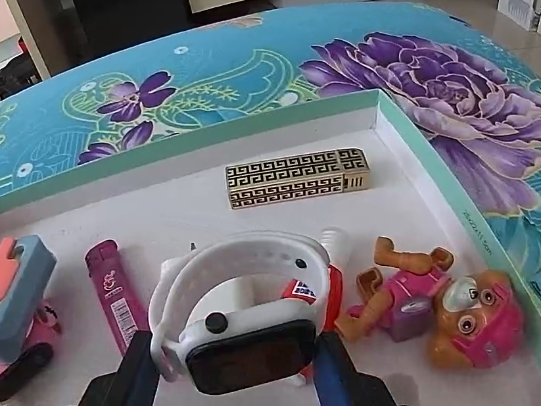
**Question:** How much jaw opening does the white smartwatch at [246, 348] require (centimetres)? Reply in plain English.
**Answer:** It's about 5 cm across.

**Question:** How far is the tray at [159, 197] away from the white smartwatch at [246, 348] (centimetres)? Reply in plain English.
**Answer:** That's roughly 16 cm.

